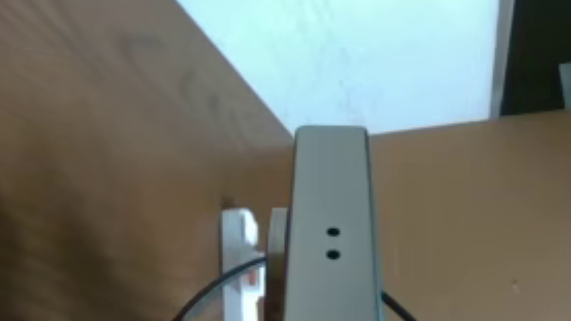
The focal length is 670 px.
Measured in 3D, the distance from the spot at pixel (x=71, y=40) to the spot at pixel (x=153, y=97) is 6 in.
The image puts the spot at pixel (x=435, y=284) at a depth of 44 in.
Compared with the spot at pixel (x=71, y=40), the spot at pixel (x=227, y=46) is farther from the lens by 13 in.
